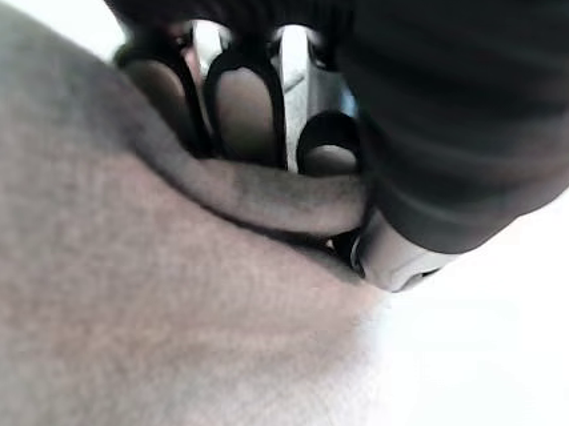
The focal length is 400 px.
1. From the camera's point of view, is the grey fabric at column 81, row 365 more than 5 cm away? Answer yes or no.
yes
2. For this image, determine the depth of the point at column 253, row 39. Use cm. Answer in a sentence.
As far as I can tell, the point at column 253, row 39 is 8.1 cm from the camera.
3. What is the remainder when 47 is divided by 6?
The remainder when 47 is divided by 6 is 5.
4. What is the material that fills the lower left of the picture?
Greyish-beige fabric
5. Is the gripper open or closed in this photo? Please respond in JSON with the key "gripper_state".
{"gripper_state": "closed"}
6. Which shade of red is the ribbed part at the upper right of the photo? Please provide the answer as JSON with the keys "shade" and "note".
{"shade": null, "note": "The ribbed part at the upper right is not red; it is black."}
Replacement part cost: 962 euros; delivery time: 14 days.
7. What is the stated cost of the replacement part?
962 euros
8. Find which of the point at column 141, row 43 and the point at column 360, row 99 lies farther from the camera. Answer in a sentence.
From the camera's viewpoint, the farther of the point at column 141, row 43 and the point at column 360, row 99 is the point at column 141, row 43.
